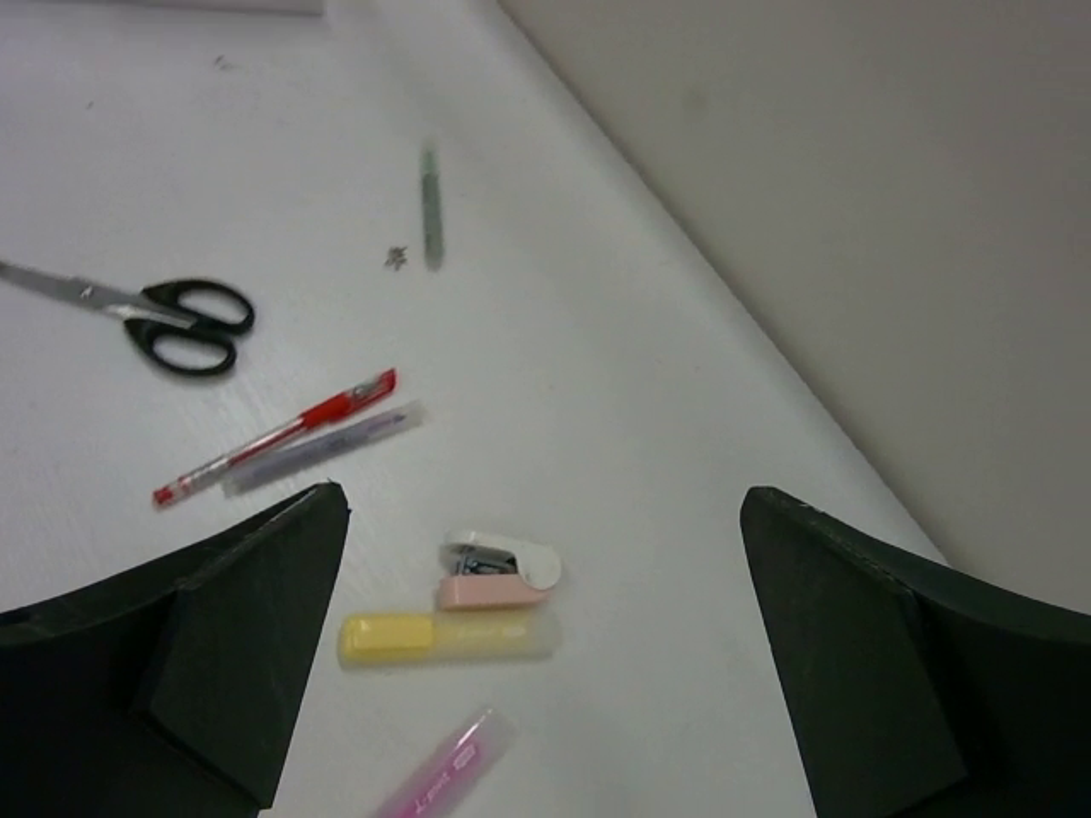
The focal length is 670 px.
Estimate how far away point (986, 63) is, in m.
0.391
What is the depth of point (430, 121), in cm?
53.7
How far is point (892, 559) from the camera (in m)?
0.097
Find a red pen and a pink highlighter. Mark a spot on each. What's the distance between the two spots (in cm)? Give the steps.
Red pen: pixel (372, 391), depth ~ 40.5 cm
Pink highlighter: pixel (445, 779), depth ~ 31.9 cm
Difference in the image plane ~ 19.6 cm
Depth difference = 40.5 - 31.9 = 8.6 cm
Total distance = sqrt(difference in the image plane**2 + depth difference**2) = sqrt(19.6**2 + 8.6**2) = 21.4 cm
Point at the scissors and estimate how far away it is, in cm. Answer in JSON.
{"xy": [154, 314], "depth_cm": 37.7}
